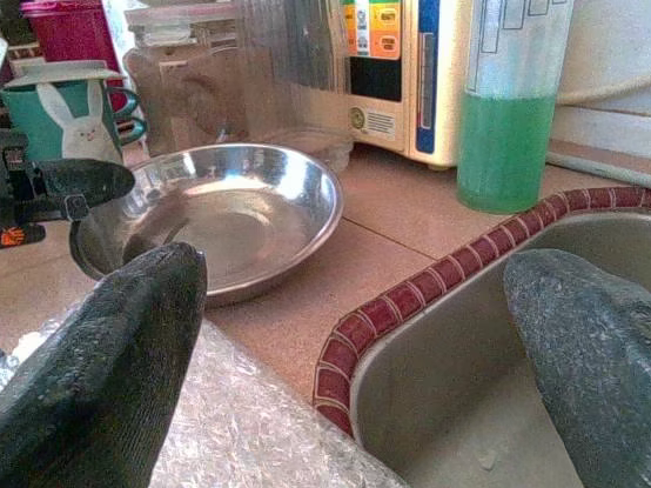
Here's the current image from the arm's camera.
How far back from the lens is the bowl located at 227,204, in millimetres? 368
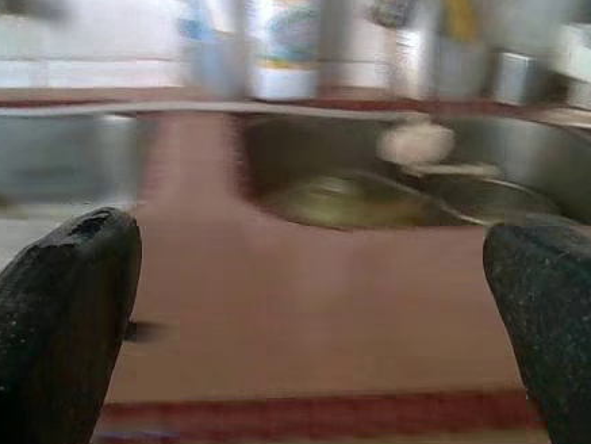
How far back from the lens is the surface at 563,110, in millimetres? 686
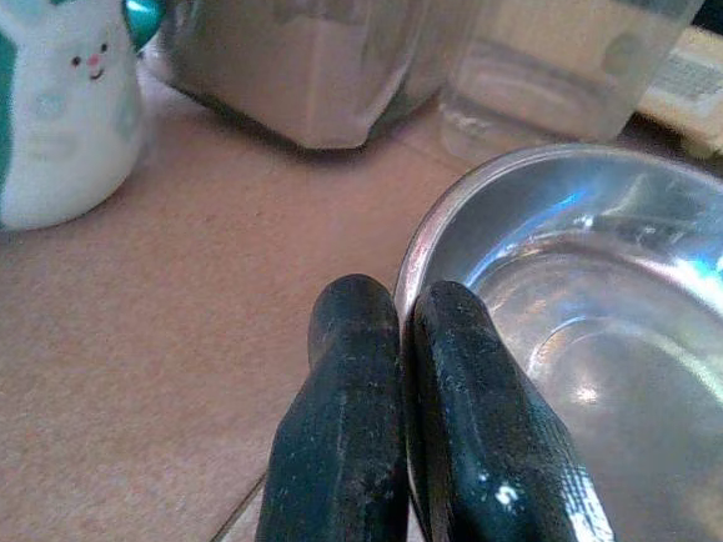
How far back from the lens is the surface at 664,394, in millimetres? 152
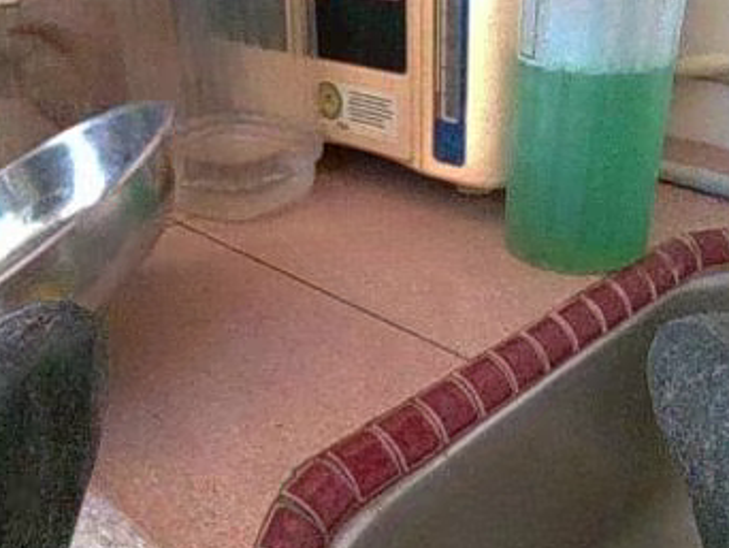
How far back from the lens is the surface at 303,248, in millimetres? 390
